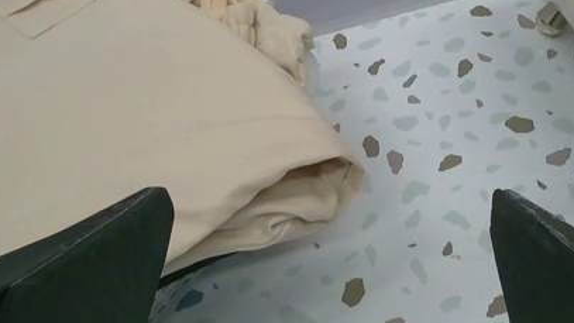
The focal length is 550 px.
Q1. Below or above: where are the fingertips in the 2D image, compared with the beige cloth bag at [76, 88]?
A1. below

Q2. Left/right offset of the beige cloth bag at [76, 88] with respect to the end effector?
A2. left 5.7 inches

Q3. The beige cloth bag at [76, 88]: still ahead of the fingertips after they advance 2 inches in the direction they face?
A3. yes

